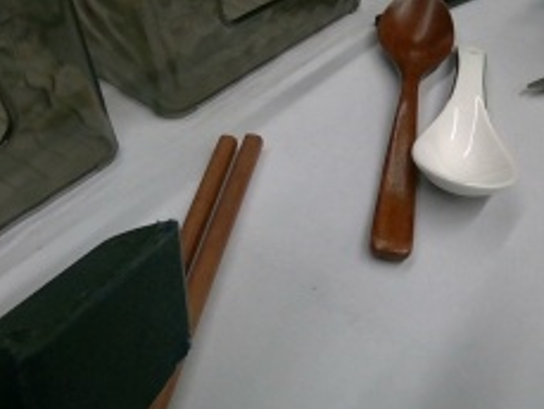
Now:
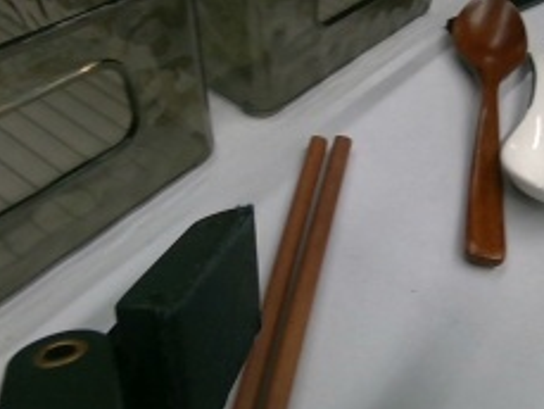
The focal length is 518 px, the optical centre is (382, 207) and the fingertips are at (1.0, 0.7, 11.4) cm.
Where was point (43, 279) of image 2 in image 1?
out of view
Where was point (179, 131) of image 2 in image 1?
[79, 134]
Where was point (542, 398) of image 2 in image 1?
[440, 393]
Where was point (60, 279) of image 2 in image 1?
out of view
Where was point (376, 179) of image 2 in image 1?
[287, 177]
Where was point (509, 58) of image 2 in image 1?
[436, 52]
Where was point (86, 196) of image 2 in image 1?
out of view
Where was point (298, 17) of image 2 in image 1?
[200, 15]
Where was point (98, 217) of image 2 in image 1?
out of view
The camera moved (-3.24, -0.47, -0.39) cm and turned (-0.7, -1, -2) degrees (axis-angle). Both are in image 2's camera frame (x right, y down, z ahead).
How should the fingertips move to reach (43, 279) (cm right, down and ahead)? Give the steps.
Same point in image 1: out of view, so can't triangulate
Estimated depth ≈ 16.7 cm
Right of the camera ≈ -11.1 cm
Down from the camera ≈ 2.3 cm
From the fingertips = (right, down, depth) - fingertips = (-11.1, 2.3, 16.7) - (1.0, 0.7, 11.4) = (-12.1, 1.6, 5.3) cm
Between the fingers? no
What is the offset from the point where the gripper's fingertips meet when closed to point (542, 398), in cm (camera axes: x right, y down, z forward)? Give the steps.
Same point in image 1: (440, 393)
Lens distortion: small
With the camera's turn undone = (440, 393) rotated by (0.7, 1, 2) degrees = (442, 388)
Shift in x = 442 - 542 = -100 px
Pixels from centre = 442 - 382 = 60 px
Depth = (focal length * move right - pixels from centre * move ahead) / shift = (518 * (-3.24) - 60 * (-0.39)) / (-100) = (-1678.32 - (-23.4)) / (-100) = -1654.92 / (-100) = 16.5 cm
Right of the camera = (x - centre x) * depth / focal length = (542 - 382) * 16.5 / 518 = 5.1 cm
Down from the camera = (y - centre y) * depth / focal length = (398 - 207) * 16.5 / 518 = 6.1 cm
From the fingertips = (right, down, depth) - fingertips = (5.1, 6.1, 16.5) - (1.0, 0.7, 11.4) = (4.1, 5.4, 5.1) cm
Between the fingers? no
